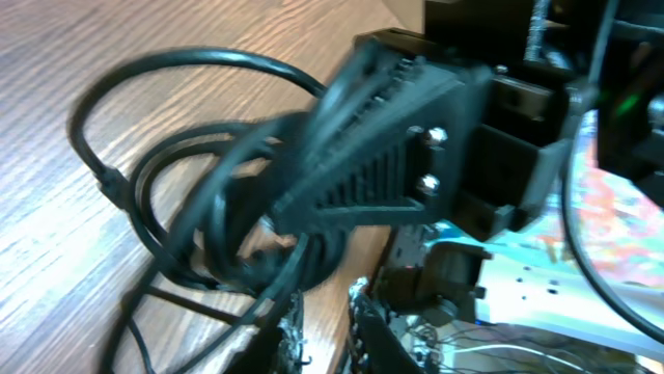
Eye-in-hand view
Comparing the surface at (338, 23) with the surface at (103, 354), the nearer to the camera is the surface at (103, 354).
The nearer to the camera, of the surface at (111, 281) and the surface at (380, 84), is the surface at (380, 84).
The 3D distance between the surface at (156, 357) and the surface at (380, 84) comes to 13.5 inches.
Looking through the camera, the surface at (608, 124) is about 7.2 inches away.
